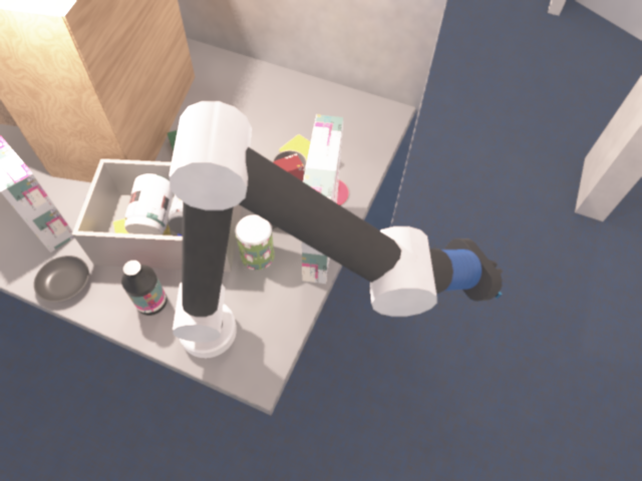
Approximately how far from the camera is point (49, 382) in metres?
1.87

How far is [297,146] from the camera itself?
4.065ft

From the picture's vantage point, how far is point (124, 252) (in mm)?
1036

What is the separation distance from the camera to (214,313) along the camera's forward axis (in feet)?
2.92

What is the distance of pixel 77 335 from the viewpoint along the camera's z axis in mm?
1978

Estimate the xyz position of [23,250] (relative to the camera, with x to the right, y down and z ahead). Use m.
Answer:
(-0.659, 0.021, 1.106)

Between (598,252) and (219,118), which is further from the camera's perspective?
(598,252)

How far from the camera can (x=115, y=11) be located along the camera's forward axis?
974mm

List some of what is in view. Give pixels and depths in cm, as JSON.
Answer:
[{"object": "bottle", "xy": [143, 289], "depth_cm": 94.6}, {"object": "bowl", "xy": [61, 279], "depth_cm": 106.4}, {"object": "can", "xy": [255, 243], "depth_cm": 100.1}, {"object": "jar", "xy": [148, 205], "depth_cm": 103.3}]

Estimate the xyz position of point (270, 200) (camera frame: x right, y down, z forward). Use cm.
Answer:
(-5.9, -4.6, 57.7)

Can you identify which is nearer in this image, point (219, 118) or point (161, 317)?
point (219, 118)

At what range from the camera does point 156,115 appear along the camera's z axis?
1.23 metres

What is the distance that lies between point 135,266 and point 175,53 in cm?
63.0

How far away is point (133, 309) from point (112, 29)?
1.830 ft

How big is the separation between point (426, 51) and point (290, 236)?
57.6cm

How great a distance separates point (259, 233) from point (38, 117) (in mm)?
528

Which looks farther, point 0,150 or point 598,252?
point 598,252

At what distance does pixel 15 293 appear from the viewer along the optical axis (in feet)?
3.44
